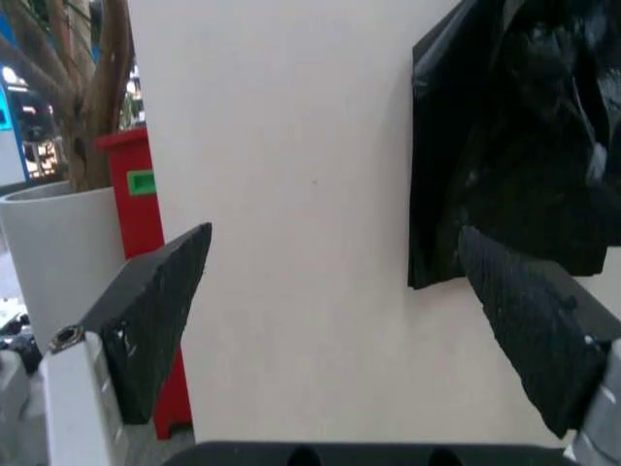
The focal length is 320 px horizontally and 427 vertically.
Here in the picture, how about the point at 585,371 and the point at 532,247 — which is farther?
the point at 532,247

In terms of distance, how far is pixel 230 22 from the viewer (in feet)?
1.580

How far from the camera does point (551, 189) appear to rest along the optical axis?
0.482m

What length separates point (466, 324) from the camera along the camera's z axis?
22.49 inches

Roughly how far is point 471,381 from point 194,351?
522mm

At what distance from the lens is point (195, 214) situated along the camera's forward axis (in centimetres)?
53.9

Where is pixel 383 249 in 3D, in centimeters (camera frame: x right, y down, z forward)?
(13.0, 1.9, 54.7)

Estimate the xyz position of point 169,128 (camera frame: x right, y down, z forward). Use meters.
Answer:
(-0.229, -0.131, 0.513)

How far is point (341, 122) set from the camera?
0.509 meters

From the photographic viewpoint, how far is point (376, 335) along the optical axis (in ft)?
1.894

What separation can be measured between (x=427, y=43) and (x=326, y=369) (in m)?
0.441

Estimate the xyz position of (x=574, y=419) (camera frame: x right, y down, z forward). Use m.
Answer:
(0.064, 0.033, 0.076)

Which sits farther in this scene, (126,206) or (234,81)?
(126,206)

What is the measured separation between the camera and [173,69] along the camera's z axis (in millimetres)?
496

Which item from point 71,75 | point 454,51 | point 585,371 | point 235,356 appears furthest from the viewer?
point 71,75

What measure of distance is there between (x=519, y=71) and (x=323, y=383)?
0.495 m

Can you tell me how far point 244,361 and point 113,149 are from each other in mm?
439

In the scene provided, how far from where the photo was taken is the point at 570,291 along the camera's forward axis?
8.3 cm

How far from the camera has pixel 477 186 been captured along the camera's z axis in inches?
18.81

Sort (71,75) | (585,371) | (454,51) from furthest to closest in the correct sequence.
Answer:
(71,75)
(454,51)
(585,371)

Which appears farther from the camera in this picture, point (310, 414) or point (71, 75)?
point (71, 75)

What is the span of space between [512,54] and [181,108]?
19.60 inches

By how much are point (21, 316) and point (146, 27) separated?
1185 millimetres
